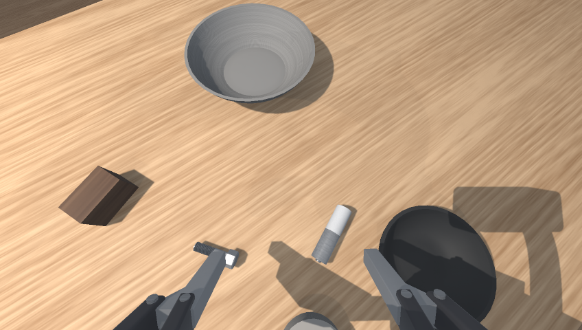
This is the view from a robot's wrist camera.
[request] distance the block near (98, 197) and the bolt near (207, 249)
[A] 9.9 centimetres [B] 16.9 centimetres
[reply] [A]
[request] For this image, is the camera closer to pixel (137, 75) or not, when compared with the block near (98, 197)?
[A] No [B] Yes
[reply] [A]
[request] What distance separates the bowl near (441, 257) from the camera?
[A] 35.6 centimetres [B] 18.6 centimetres
[reply] [B]
[request] Say the depth of the bolt near (207, 249).
[A] 36.9 centimetres [B] 75.8 centimetres [C] 18.0 centimetres [D] 8.8 centimetres
[reply] [C]
[request] How far is the battery near (331, 234) from the bowl near (441, 257)?
[A] 19.9 centimetres [B] 4.8 centimetres [C] 9.8 centimetres [D] 2.4 centimetres
[reply] [C]
[request] how far away is the battery near (331, 234) from the camera in this shot
[A] 18.1 centimetres [B] 12.5 centimetres
[reply] [A]
[request] Which has the larger depth value, pixel (434, 31) or pixel (348, 306)?
[A] pixel (434, 31) [B] pixel (348, 306)
[reply] [A]
